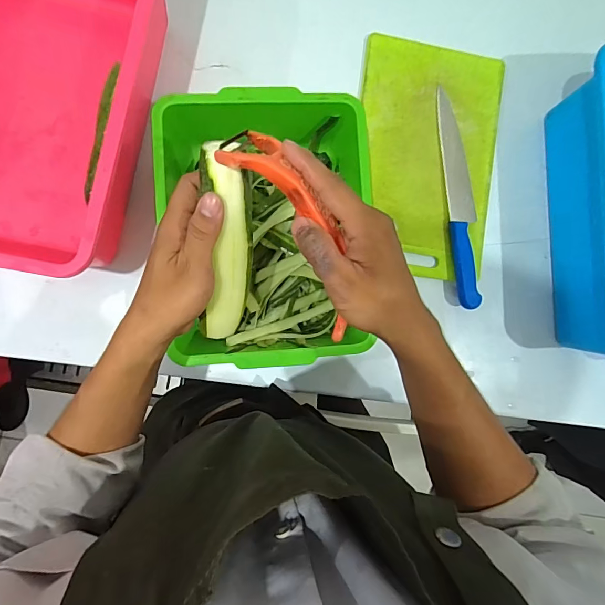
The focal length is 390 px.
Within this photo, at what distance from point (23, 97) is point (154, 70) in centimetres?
17.0

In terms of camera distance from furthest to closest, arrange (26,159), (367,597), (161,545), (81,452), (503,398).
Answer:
1. (503,398)
2. (26,159)
3. (81,452)
4. (161,545)
5. (367,597)

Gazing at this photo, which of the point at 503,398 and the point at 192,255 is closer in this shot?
the point at 192,255

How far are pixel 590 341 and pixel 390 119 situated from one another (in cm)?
39.2

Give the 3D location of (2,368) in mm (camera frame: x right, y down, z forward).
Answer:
(-903, 198, 1163)

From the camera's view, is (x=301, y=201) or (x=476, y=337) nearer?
(x=301, y=201)

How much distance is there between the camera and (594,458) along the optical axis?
1.087m

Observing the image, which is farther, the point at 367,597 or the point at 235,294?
the point at 235,294

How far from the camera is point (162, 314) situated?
0.975ft

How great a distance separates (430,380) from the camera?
0.300m

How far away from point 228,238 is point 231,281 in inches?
1.63

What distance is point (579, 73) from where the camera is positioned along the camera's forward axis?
0.586 metres

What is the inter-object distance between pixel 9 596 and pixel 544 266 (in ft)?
2.161

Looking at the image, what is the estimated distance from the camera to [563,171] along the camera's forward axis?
54.5cm

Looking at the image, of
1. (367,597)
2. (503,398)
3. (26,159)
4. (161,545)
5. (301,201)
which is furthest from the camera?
(503,398)

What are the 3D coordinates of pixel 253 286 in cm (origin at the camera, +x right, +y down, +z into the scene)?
(-5.9, -1.9, 46.5)

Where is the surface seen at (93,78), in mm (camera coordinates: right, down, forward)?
(-273, -292, 505)

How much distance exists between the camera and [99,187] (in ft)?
1.255

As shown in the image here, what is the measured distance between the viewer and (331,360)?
1.755 ft

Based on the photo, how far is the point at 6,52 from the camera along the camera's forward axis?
1.626ft

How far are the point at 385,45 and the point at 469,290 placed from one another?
36.8 centimetres

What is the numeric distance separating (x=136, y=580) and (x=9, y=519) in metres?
0.181

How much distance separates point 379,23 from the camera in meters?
0.567
